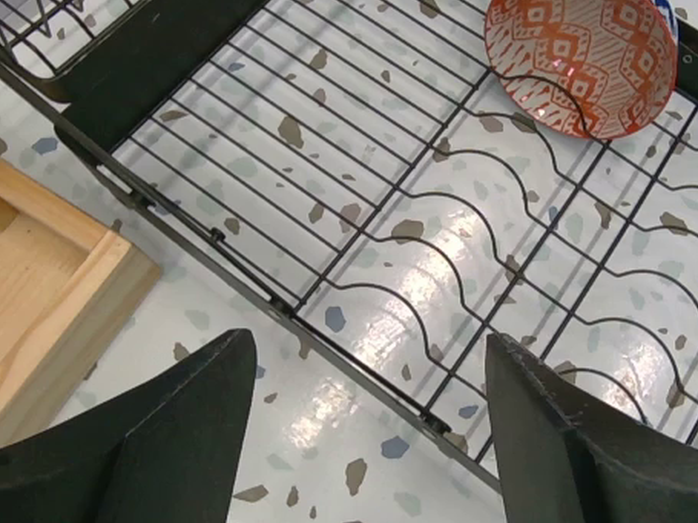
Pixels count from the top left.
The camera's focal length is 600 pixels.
Relative to the camera, point (175, 66) sits at a depth of 38 cm.
Point (681, 390) and point (325, 101) differ in depth, and the closer of them is point (681, 390).
The straight-line distance between point (404, 45) and point (306, 17) is 7 cm.
Along the camera's viewing axis, point (404, 45) is 42 cm out.
From the lens, point (306, 17) is about 42 cm away.
The real-world distance between point (681, 390) and point (325, 101) is approximately 29 cm.
The image puts point (505, 296) at a depth of 36 cm.
